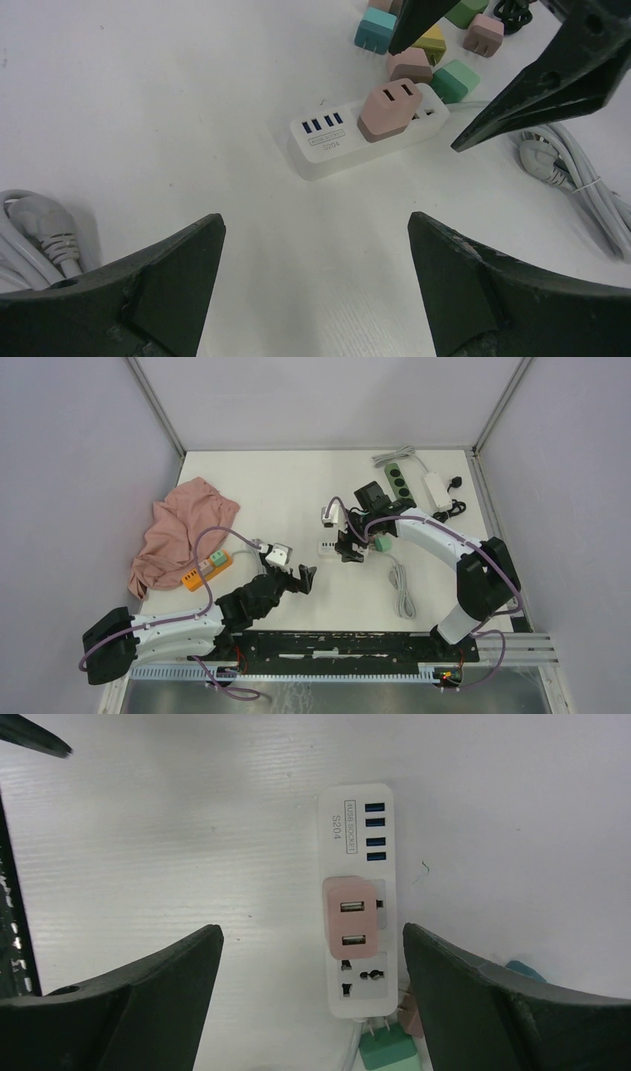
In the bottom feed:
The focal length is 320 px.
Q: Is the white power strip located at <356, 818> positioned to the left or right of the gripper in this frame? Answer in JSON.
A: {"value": "right"}
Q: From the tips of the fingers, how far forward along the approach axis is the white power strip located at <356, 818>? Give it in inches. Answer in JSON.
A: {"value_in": 3.4}
